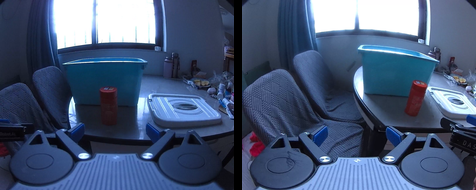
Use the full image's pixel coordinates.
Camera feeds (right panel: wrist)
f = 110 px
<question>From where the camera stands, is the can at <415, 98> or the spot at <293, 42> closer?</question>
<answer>can at <415, 98></answer>
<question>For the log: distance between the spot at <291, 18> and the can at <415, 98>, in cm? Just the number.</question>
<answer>117.5</answer>
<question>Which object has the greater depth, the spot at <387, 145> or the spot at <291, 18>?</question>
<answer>spot at <291, 18></answer>
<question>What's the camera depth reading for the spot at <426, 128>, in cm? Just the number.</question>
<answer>28.5</answer>
